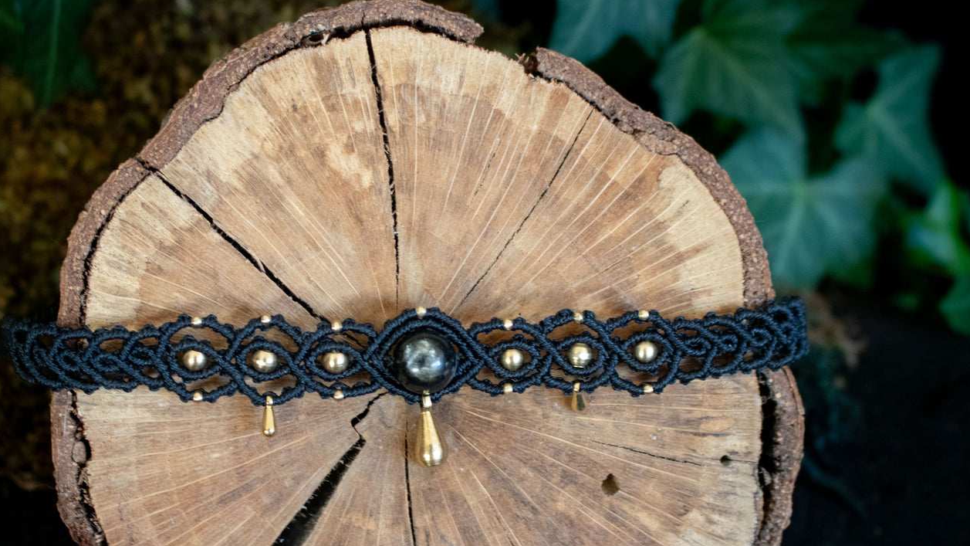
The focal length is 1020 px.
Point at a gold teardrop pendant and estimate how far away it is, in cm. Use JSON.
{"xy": [429, 437], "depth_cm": 15.5}
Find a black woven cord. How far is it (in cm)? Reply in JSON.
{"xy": [371, 354], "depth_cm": 15.3}
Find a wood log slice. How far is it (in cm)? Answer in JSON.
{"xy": [342, 485], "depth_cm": 16.5}
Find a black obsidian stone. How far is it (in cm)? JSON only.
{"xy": [424, 362], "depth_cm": 14.9}
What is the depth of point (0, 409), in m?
0.221
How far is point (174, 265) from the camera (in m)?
0.158
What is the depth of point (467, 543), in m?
0.166
